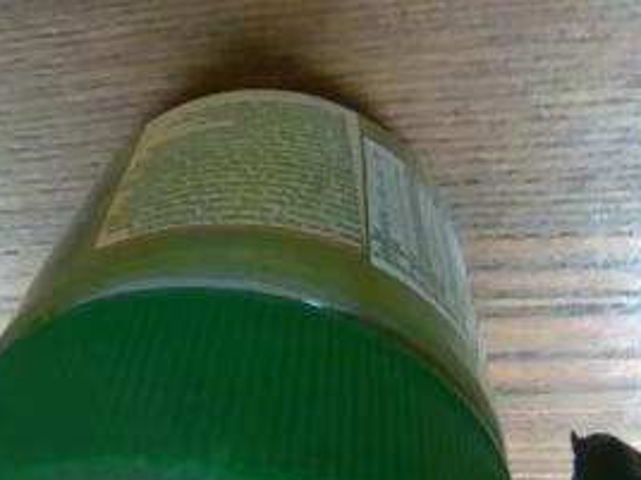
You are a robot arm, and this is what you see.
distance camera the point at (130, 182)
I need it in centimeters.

about 10.7 centimeters

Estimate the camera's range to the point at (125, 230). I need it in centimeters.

about 9.5 centimeters

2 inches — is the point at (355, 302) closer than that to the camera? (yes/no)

no

